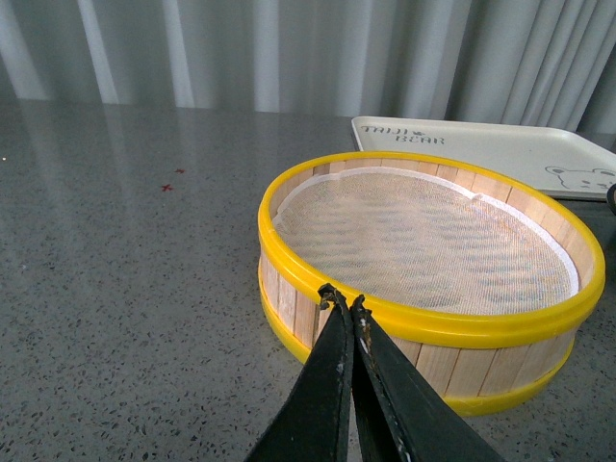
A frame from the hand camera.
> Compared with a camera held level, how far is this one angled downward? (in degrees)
31°
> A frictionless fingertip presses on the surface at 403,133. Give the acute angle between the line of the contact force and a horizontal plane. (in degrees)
87°
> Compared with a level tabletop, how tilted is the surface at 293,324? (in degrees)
89°
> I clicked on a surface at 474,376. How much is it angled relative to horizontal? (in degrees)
89°
